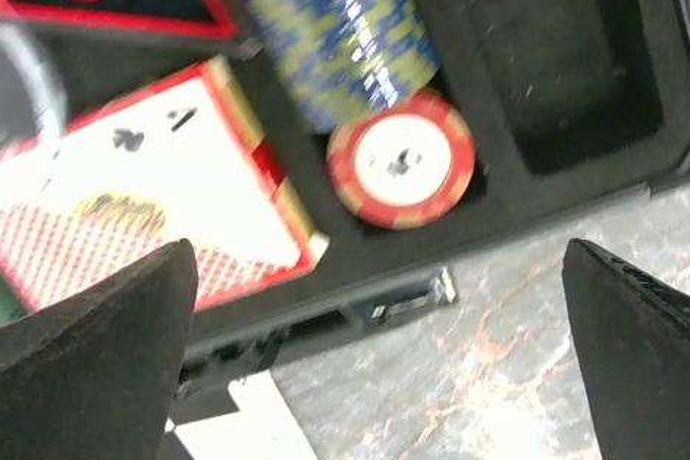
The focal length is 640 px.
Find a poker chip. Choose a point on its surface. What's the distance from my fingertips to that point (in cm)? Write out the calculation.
Where the fingertips would meet: at (379, 255), depth ≈ 14.9 cm
Poker chip: at (401, 157), depth ≈ 17.7 cm
Ahead = object depth - fingertip depth = 17.7 - 14.9 = 2.8 cm
Right of the fingertips ≈ 0.6 cm
Down from the fingertips ≈ -2.4 cm
Straight-line distance = sqrt(ahead^2 + right^2 + down^2) = sqrt(2.8^2 + 0.6^2 + (-2.4)^2) = 3.7 cm
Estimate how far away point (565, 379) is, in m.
0.285
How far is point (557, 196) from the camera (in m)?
0.182
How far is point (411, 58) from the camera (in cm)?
15.6
